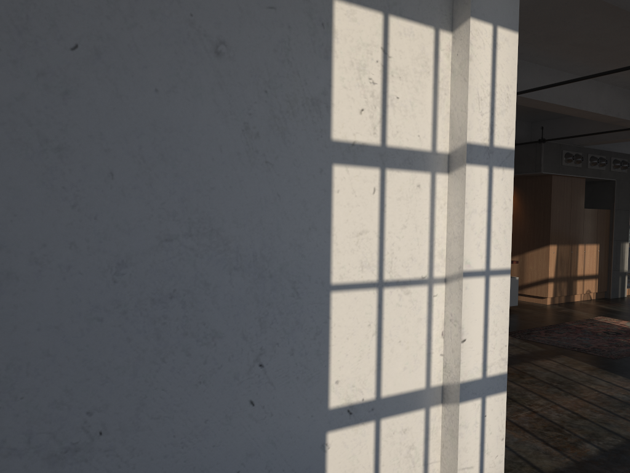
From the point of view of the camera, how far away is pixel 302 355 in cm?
261

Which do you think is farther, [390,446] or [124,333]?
[390,446]

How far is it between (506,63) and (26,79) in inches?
95.6

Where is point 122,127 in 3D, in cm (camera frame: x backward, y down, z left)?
(-210, -47, 84)

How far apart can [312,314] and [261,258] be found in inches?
15.3

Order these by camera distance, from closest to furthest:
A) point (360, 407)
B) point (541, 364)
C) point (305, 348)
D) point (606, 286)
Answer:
point (305, 348) < point (360, 407) < point (541, 364) < point (606, 286)

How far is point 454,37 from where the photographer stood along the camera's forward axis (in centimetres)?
304

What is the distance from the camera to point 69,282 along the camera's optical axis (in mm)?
2029

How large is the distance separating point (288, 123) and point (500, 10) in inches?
58.4

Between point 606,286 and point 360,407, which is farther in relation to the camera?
point 606,286

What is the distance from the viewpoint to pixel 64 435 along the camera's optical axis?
205cm

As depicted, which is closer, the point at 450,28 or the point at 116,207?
the point at 116,207

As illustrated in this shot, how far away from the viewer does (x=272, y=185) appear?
248 centimetres

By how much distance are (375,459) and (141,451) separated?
125cm

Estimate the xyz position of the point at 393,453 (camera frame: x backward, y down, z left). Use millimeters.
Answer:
(-2971, 1118, -302)

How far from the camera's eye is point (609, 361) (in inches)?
267

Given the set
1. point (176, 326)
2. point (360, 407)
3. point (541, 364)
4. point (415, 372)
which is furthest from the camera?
point (541, 364)

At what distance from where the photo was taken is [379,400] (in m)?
2.90

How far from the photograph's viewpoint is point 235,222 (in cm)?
239

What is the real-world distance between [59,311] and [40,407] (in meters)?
0.35

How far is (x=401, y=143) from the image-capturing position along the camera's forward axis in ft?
9.48

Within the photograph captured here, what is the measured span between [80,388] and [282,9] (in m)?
1.81

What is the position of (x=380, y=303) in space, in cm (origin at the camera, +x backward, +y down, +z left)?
(-287, 29, -22)
